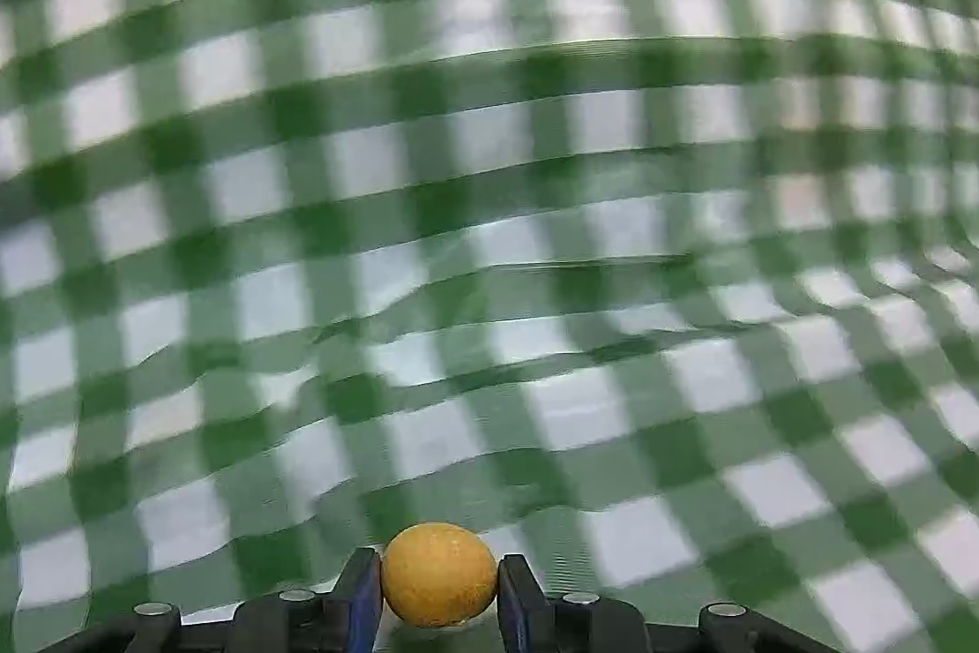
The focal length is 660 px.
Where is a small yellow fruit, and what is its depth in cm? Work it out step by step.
Pixel: (438, 572)
Edge pixels: (439, 522), (439, 626)
Apparent size = 626 - 522 = 104 px
True size: about 2.1 cm
Depth = focal length * true size / apparent size = 660 * 2.1 / 104 = 13.3 cm
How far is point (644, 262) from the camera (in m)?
0.308
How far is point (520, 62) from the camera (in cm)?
27.7
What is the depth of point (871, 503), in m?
0.206
